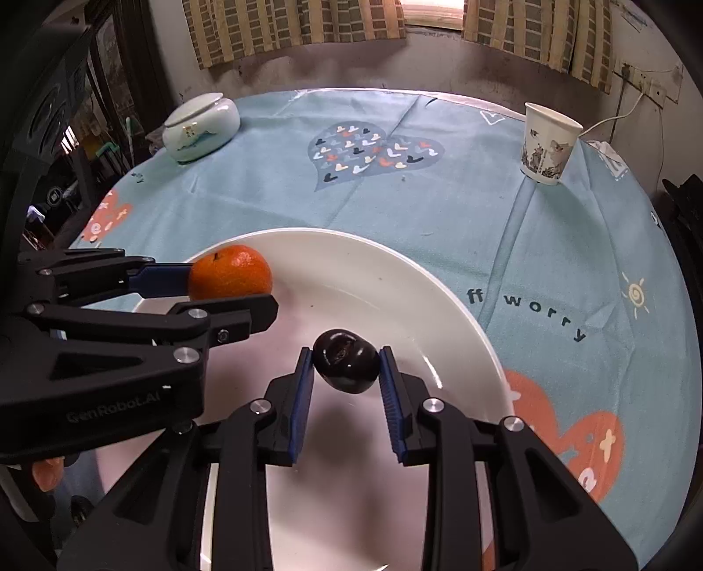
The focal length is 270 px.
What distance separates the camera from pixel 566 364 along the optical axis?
130mm

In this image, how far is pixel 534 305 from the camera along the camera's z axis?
0.520 feet

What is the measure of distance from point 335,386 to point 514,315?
0.130m

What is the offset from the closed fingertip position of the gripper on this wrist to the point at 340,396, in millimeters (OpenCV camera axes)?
(-5, 24, 11)

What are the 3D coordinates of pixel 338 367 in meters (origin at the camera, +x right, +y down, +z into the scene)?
(-0.004, 0.033, 0.107)

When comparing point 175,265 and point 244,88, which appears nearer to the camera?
point 175,265

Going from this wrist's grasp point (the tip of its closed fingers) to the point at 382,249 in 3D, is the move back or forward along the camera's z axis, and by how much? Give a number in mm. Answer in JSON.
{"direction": "forward", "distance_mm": 26}

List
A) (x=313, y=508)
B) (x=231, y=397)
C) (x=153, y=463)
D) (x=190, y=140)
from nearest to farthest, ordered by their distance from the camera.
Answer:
(x=153, y=463), (x=313, y=508), (x=231, y=397), (x=190, y=140)

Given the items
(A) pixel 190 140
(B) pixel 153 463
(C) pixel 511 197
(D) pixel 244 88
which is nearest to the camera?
(B) pixel 153 463

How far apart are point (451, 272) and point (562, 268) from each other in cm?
10.3

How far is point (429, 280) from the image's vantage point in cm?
14.1

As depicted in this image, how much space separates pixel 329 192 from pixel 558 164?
0.848ft

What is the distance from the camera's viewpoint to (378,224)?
0.219m

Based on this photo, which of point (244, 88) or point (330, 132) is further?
point (244, 88)

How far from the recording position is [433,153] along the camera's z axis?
27.2 centimetres

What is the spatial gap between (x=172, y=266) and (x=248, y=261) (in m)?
0.044

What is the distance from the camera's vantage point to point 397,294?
0.499ft

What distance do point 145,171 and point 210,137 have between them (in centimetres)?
16.9

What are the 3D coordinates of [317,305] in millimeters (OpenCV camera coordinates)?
(-19, 11, 169)

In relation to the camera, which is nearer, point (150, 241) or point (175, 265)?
point (175, 265)

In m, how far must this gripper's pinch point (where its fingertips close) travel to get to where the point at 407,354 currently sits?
0.035

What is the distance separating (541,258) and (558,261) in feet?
0.055

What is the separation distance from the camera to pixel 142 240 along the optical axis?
9.90 inches

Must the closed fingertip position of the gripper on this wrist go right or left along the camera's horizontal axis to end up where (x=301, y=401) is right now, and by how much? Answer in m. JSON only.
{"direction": "left", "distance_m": 0.017}

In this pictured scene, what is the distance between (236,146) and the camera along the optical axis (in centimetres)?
34.5

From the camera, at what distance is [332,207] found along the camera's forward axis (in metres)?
0.238

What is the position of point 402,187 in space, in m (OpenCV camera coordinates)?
(0.053, -0.096, 0.244)
